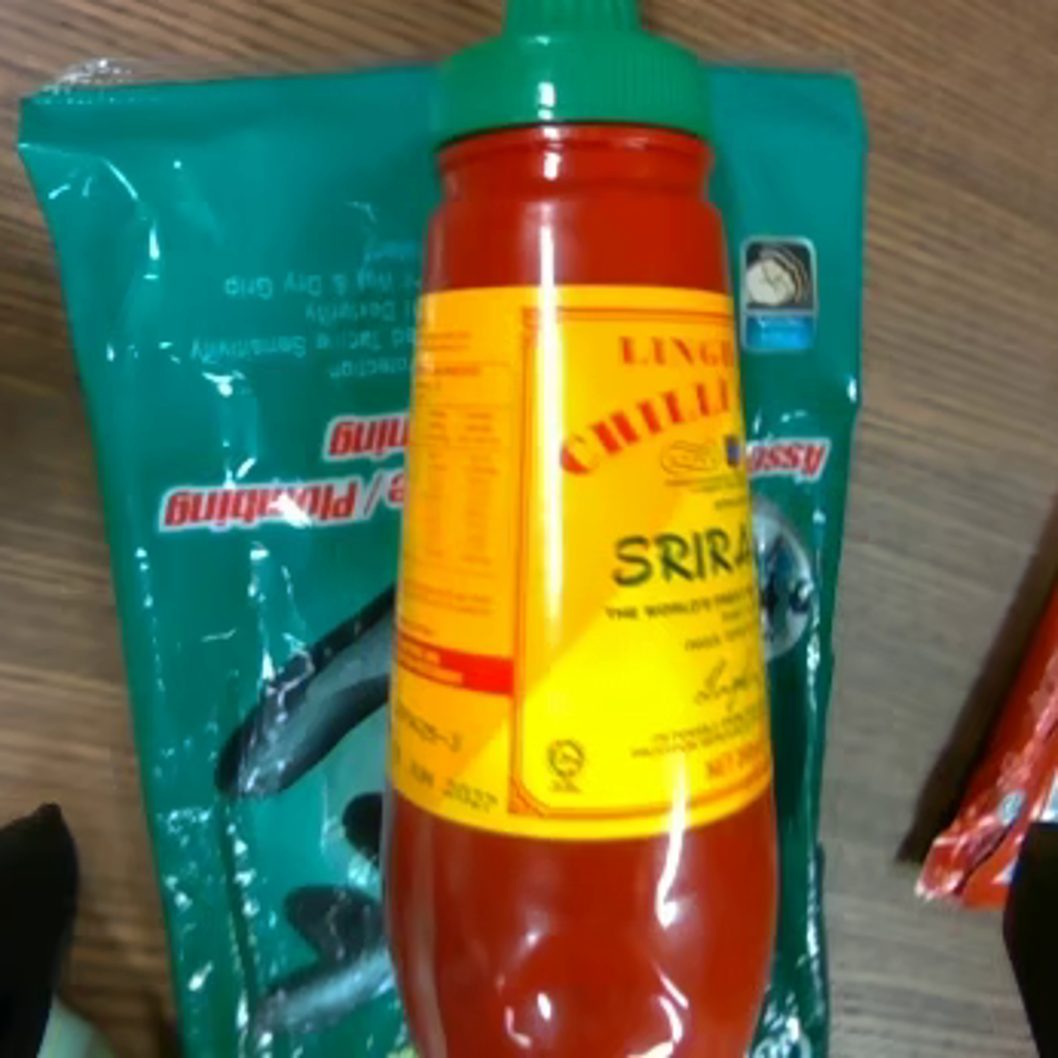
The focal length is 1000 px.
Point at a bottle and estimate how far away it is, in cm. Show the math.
Location: (582, 808)
Endpoints: (405, 507), (747, 507)
Size in the image = 747 - 405 = 342 px
Real size ≈ 4.8 cm
Depth = focal length * real size / size in the image = 1000 * 4.8 / 342 = 14.0 cm
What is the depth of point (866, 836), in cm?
22.2
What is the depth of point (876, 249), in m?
0.193
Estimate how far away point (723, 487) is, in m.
0.135
